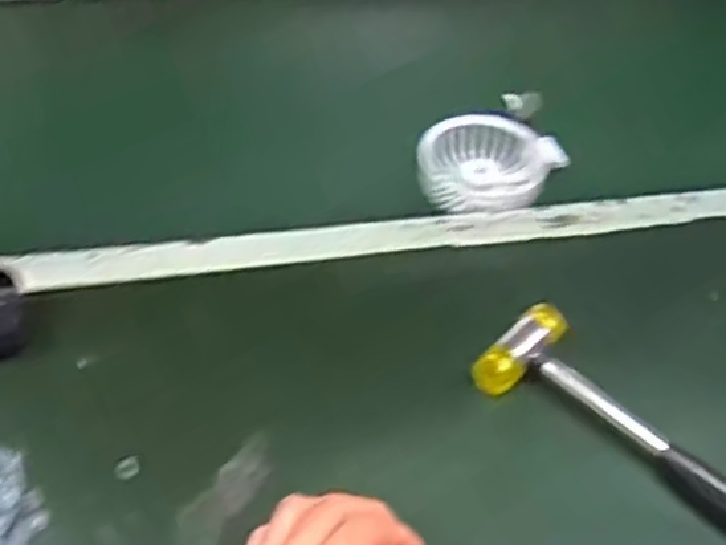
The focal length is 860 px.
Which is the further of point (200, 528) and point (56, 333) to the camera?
point (56, 333)

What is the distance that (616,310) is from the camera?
65.4 centimetres

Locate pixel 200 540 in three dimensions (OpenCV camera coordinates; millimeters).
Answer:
(-82, 135, 428)

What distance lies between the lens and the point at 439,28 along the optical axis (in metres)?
1.230

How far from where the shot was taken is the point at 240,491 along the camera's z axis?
438mm

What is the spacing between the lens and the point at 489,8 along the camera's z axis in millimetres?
1245

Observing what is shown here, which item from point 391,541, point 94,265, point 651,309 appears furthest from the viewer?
point 651,309

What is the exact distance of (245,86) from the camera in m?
1.276

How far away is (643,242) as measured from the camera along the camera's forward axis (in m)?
0.634

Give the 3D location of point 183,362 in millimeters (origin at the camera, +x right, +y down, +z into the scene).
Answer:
(-106, 54, 511)

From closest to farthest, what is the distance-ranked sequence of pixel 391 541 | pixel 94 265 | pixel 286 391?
pixel 391 541
pixel 94 265
pixel 286 391

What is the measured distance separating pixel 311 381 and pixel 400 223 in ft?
0.627

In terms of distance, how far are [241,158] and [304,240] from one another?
0.770 meters

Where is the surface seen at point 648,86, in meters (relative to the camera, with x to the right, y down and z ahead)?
(0.501, -0.324, 1.510)

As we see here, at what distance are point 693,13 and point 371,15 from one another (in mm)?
554

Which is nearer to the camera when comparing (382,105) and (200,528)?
(200,528)

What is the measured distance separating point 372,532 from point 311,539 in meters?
0.028

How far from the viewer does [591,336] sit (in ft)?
2.198

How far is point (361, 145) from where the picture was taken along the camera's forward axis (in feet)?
4.354

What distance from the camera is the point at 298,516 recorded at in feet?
1.300

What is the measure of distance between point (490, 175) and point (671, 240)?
5.46 inches

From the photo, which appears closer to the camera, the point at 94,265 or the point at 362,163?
the point at 94,265

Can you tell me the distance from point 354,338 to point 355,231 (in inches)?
6.24
